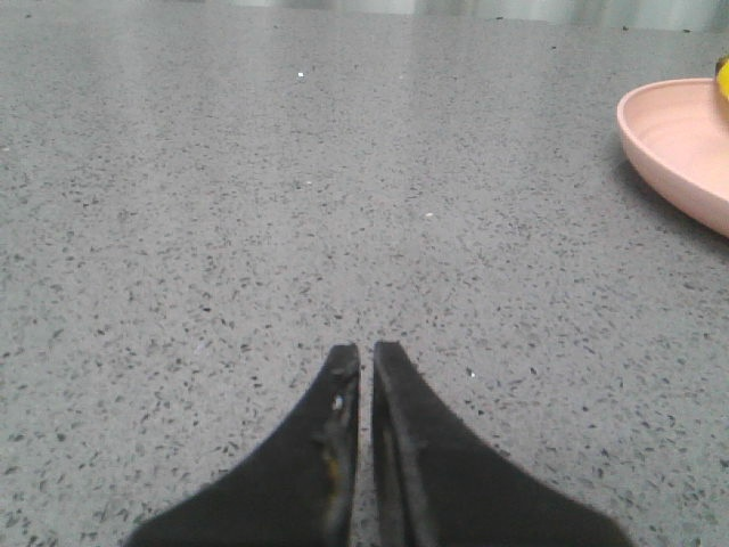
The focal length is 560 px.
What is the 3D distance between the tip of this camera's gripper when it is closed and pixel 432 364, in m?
0.071

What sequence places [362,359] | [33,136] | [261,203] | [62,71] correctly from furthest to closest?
[62,71]
[33,136]
[261,203]
[362,359]

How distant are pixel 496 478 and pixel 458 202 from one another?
215mm

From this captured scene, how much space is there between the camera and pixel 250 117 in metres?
0.347

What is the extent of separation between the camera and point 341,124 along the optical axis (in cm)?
34.6

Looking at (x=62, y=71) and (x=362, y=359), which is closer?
(x=362, y=359)

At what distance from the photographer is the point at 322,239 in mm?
240

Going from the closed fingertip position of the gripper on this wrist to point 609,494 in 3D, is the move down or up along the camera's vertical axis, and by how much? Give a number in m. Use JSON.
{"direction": "down", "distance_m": 0.031}

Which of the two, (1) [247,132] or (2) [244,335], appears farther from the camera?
(1) [247,132]

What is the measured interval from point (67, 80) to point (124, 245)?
0.720 feet

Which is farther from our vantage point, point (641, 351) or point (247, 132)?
point (247, 132)

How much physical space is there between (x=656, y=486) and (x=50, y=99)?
14.83 inches

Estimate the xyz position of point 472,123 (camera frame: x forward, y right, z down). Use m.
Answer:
(0.358, 0.068, -0.081)

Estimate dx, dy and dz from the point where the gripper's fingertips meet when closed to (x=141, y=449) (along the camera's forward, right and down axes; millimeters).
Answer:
(36, -60, 21)

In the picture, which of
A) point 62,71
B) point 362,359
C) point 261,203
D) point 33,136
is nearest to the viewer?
point 362,359

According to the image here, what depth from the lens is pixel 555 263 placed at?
23.3cm

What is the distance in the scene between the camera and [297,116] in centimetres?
35.3

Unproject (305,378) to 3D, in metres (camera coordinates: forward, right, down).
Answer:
(0.176, -0.019, 0.040)

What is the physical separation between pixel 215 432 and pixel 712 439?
0.467 ft

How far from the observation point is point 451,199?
0.898 ft

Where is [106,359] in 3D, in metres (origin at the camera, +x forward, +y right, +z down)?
(0.179, -0.082, 0.034)

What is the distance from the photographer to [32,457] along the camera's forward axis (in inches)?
5.88

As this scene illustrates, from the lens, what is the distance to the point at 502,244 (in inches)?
9.56

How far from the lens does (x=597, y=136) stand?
0.349m

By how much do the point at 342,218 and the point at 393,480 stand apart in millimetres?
182

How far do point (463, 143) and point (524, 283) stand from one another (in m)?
0.135

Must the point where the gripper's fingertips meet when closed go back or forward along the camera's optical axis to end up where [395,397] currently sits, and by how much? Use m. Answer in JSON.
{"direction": "back", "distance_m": 0.028}
